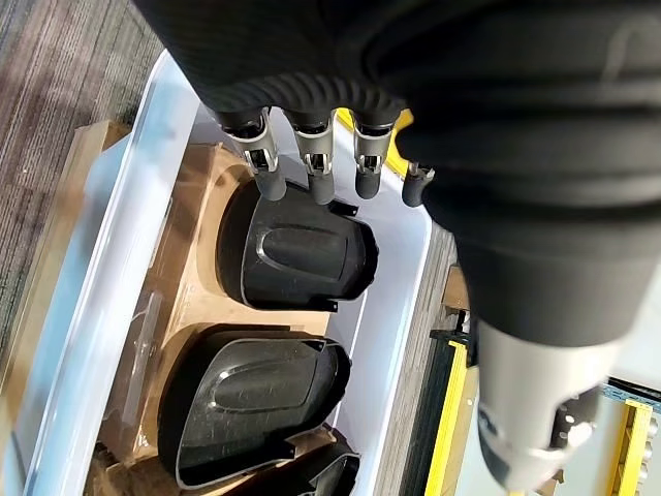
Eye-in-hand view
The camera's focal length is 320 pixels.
Prompt: Which is at less depth: the surface at (x=375, y=118) or the surface at (x=292, y=185)? Format: JSON
Response: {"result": "surface at (x=375, y=118)"}

Prompt: Could you estimate how far the surface at (x=559, y=172) is from the camera? (Unit: centimetres) Format: JSON
Response: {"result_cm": 4.6}

Prompt: Along the viewing direction, how far away is the surface at (x=359, y=406)? (Unit: centimetres) Format: JSON
Response: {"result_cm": 54.0}

Prompt: Tell me how far it is between the surface at (x=292, y=185) and the surface at (x=375, y=118). (Unit: centimetres) Format: JSON
Response: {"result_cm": 27.8}

Prompt: Depth to the surface at (x=239, y=378), please. (Unit: centimetres) Format: JSON
Response: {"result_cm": 35.8}

Prompt: What depth would a depth sensor at the camera report for the surface at (x=284, y=292)? (Unit: centimetres) Format: JSON
Response: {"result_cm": 40.1}

Prompt: distance camera the surface at (x=336, y=395)
(Unit: centimetres) Format: JSON
Response: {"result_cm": 51.1}

